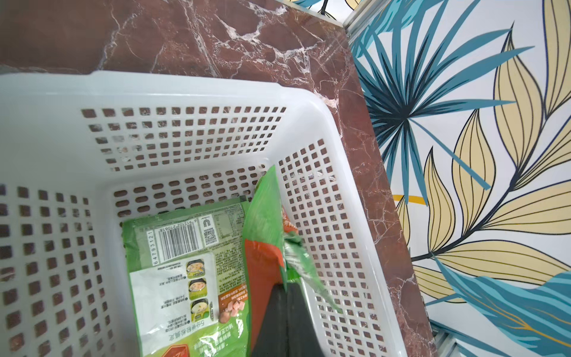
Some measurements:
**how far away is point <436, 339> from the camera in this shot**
44.0 cm

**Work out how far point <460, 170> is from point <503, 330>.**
28.5 cm

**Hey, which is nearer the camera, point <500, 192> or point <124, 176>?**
Point <124, 176>

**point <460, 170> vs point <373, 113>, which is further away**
Point <373, 113>

